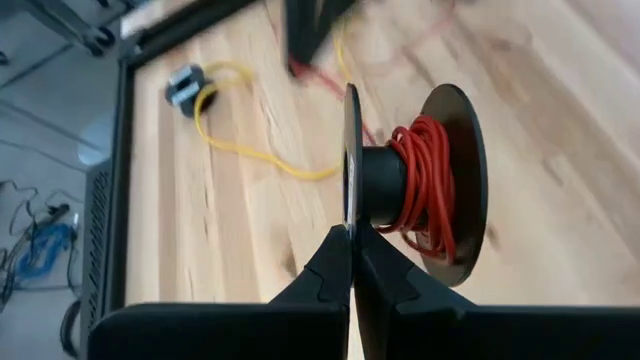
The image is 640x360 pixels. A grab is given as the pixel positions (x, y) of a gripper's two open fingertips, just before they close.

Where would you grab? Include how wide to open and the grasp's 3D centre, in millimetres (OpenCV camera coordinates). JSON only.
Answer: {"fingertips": [[181, 121], [222, 80]], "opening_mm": 84, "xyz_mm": [-174, -119, 468]}

